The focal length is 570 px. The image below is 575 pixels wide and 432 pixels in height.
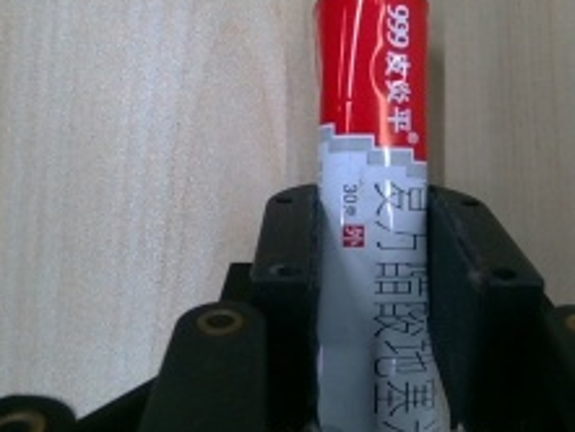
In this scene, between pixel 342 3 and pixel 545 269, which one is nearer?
pixel 342 3

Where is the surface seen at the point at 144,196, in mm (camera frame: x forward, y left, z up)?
(120, 30, 4)

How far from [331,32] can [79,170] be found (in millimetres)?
65

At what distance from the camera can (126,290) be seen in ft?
0.392

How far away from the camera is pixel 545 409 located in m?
0.067

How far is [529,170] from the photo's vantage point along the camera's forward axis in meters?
0.115

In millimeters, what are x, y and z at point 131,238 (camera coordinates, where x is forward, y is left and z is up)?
(120, 32, -5)

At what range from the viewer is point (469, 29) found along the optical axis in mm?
118

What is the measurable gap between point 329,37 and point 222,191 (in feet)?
0.148

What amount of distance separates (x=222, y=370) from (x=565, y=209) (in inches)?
3.32

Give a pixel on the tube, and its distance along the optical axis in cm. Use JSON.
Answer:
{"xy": [370, 74], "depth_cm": 8.3}

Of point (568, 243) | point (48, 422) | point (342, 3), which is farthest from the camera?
point (568, 243)

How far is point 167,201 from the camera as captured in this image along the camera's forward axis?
12.0cm

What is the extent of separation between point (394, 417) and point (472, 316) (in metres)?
0.022

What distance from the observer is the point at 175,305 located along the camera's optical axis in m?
0.118

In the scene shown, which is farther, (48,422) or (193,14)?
(193,14)

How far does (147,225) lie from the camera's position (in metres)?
0.120

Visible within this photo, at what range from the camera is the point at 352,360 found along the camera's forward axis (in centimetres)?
8.4
